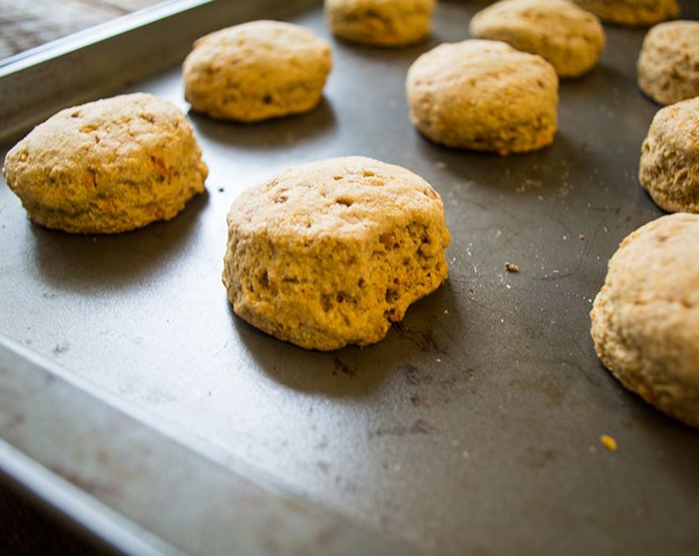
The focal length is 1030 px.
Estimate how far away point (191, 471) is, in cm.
23.3
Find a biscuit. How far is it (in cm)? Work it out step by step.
Position in the image: (333, 251)
Edge pixels: (224, 282), (442, 220)
Span in the image = √((442 − 224)² + (282 − 220)²) = 227 px
True span ≈ 6.3 cm
Distance = focal length × true span / span in the image = 1030 × 6.3 / 227 = 28.6 cm
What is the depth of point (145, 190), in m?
0.32
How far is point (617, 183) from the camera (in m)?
0.36
